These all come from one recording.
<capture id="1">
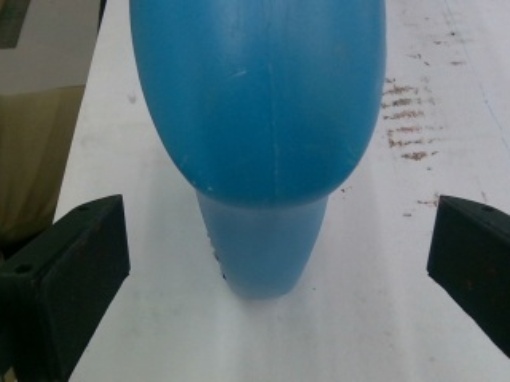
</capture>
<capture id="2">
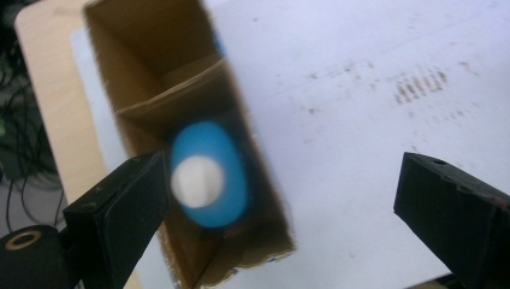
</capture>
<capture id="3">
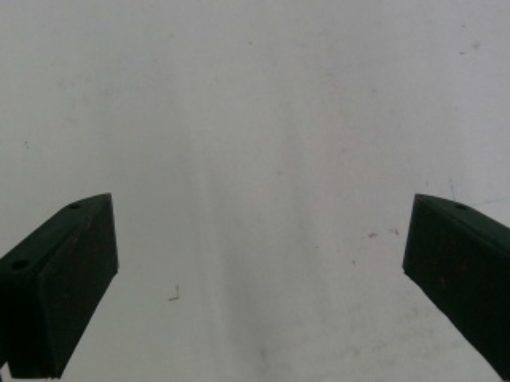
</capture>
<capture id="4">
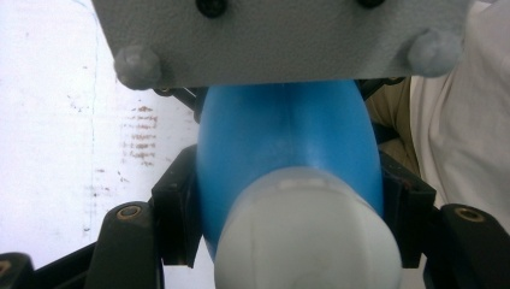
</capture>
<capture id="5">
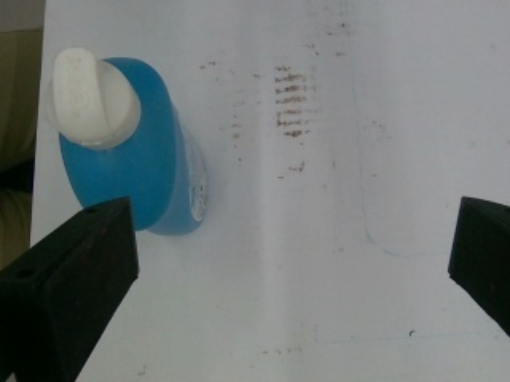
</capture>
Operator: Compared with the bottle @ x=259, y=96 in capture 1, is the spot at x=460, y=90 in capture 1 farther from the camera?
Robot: Yes
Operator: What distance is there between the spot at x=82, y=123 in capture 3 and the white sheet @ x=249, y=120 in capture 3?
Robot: 88 mm
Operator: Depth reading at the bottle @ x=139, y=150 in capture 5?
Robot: 150 mm
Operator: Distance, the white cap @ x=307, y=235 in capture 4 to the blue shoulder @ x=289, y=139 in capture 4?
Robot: 27 mm
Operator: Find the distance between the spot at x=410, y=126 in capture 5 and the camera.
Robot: 333 mm
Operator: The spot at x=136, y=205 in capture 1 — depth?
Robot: 222 mm
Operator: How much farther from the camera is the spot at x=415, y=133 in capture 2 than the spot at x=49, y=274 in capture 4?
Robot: 284 mm
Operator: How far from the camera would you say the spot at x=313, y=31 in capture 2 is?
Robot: 369 mm
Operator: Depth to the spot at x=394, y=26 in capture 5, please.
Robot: 347 mm
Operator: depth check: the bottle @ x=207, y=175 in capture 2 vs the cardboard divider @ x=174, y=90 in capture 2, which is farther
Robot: The cardboard divider
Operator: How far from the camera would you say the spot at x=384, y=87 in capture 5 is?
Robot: 338 mm
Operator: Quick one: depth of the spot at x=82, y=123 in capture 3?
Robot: 175 mm
